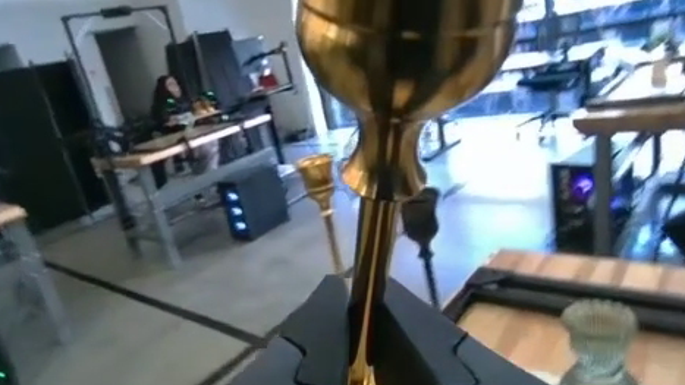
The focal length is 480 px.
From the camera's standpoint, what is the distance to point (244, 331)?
2355 millimetres

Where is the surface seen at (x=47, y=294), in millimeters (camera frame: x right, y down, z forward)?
(-1583, 549, 2422)

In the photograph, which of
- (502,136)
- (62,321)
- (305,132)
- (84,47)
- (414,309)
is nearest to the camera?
(414,309)

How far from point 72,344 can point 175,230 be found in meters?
1.617

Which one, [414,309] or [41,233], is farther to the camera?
[41,233]

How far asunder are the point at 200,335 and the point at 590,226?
2.034 meters

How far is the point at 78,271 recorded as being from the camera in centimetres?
361.3

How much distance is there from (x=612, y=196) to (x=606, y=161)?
0.525 ft

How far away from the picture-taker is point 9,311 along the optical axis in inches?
100.64

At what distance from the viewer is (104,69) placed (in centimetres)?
427.0

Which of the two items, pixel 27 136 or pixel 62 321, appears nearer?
pixel 62 321

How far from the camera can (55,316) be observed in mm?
2461

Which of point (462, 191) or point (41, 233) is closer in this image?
point (462, 191)

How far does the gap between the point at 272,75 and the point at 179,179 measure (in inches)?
74.69

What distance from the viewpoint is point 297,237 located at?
11.207 feet

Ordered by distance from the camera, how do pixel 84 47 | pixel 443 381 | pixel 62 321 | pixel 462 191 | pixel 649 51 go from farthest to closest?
pixel 84 47
pixel 462 191
pixel 62 321
pixel 649 51
pixel 443 381

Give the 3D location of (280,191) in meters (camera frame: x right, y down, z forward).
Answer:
(-0.478, -0.008, 3.639)

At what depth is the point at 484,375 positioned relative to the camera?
6.2 centimetres

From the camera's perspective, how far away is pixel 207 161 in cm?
367.4

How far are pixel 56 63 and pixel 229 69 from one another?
1557 millimetres

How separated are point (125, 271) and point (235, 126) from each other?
53.61 inches

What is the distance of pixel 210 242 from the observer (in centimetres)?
368.2

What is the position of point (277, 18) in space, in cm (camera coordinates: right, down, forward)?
(-72.7, -193.5, 534.9)
